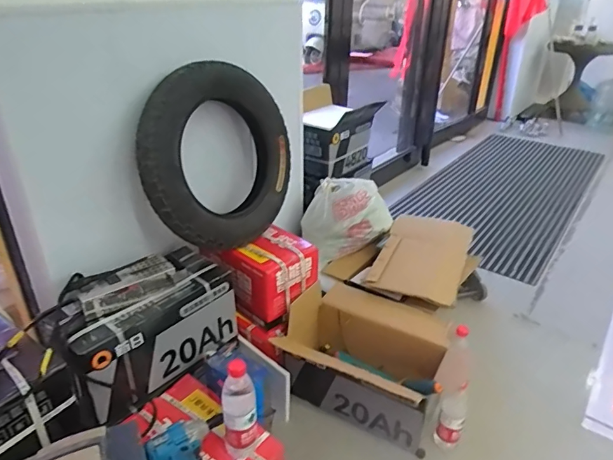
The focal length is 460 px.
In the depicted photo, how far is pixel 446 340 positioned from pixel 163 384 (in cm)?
72.8

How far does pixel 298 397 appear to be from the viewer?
1280mm

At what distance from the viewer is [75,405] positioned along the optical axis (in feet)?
2.885

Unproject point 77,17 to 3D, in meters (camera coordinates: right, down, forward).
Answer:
(-0.439, -0.406, 0.877)

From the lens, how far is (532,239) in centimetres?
220.1

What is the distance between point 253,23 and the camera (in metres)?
1.300

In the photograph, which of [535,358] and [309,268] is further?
[535,358]

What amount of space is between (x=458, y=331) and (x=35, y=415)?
100.0 centimetres

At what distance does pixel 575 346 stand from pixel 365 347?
73.9cm

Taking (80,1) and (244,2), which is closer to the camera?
(80,1)

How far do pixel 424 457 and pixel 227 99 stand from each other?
1.029m

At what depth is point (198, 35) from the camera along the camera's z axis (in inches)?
46.95

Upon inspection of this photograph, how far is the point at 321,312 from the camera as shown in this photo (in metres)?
1.344

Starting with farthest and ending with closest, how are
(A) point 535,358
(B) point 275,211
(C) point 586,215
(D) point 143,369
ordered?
1. (C) point 586,215
2. (A) point 535,358
3. (B) point 275,211
4. (D) point 143,369

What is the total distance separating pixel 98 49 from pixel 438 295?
108.7 centimetres

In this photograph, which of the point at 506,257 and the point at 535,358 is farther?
the point at 506,257

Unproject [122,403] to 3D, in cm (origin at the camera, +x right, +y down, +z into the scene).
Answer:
(-41.7, 39.4, 104.0)

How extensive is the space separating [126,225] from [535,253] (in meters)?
1.724

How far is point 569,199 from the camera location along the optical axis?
101.29 inches

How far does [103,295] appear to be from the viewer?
3.277 feet

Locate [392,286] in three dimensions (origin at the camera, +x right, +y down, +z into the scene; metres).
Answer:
(0.255, 0.168, 1.370)

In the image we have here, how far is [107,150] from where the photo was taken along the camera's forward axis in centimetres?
129.0

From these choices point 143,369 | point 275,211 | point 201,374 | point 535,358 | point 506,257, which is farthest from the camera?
point 506,257
